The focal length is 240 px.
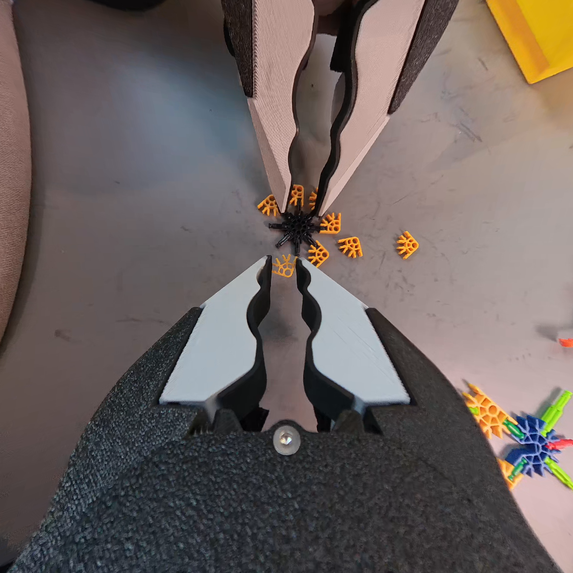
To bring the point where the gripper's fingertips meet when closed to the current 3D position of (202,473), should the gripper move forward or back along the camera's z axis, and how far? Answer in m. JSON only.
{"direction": "back", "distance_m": 0.106}

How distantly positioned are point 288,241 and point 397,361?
0.376 feet

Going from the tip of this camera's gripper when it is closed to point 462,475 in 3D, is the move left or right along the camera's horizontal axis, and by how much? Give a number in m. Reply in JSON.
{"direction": "right", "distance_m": 0.037}

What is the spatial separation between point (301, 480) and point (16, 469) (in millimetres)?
212

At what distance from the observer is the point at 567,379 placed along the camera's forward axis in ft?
0.571

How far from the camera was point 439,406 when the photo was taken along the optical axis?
0.205 feet

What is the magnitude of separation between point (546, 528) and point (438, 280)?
183 mm

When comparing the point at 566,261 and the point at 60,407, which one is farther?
the point at 566,261

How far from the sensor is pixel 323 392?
0.231 feet

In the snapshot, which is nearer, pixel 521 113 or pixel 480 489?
pixel 480 489

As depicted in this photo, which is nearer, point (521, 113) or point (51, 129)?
point (51, 129)

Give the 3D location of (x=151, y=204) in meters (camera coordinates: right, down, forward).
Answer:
(-0.093, -0.057, 0.166)

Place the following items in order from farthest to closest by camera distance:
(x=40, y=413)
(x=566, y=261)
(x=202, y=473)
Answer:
1. (x=566, y=261)
2. (x=40, y=413)
3. (x=202, y=473)

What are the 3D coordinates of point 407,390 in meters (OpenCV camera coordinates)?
(0.033, 0.029, 0.066)

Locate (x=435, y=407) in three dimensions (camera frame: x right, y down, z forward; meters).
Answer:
(0.039, 0.031, 0.062)

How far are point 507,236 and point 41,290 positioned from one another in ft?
1.076

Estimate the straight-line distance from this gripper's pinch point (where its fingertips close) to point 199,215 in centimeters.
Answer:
7.1

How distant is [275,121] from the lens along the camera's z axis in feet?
0.390

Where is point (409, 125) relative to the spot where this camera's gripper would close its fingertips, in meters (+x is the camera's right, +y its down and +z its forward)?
(0.092, -0.107, 0.028)

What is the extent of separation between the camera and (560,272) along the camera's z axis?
0.179 meters

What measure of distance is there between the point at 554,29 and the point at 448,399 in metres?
0.247

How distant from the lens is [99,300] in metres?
0.159

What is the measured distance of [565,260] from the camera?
181mm

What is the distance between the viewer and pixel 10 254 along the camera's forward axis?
0.146 m

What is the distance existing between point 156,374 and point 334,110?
17.9 cm

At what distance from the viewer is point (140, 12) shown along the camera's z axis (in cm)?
17.4

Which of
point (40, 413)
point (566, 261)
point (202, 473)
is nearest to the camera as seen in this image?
point (202, 473)
